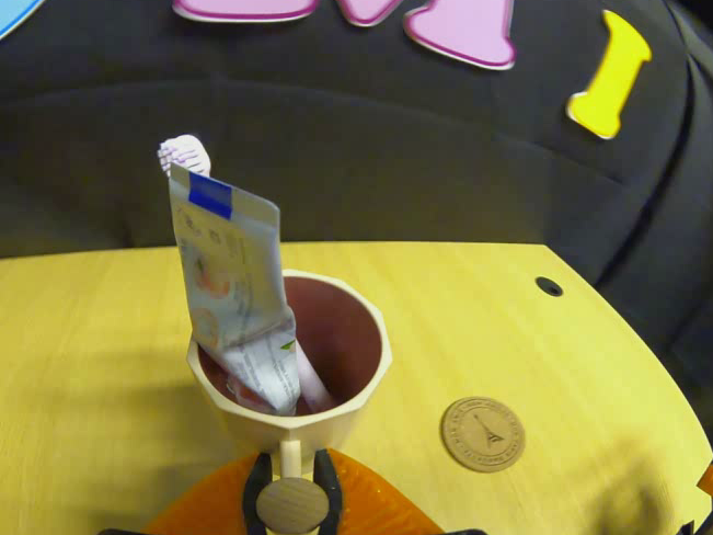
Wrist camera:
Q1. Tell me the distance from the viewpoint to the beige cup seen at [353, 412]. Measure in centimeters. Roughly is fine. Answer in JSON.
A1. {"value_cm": 12}

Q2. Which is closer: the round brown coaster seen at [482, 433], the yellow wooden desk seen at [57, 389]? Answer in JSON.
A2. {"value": "yellow wooden desk"}

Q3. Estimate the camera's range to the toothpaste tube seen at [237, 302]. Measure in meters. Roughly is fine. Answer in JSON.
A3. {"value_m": 0.11}

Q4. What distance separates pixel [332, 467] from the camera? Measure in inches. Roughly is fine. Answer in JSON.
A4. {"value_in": 4}

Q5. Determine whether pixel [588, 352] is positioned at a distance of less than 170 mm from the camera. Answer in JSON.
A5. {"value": false}

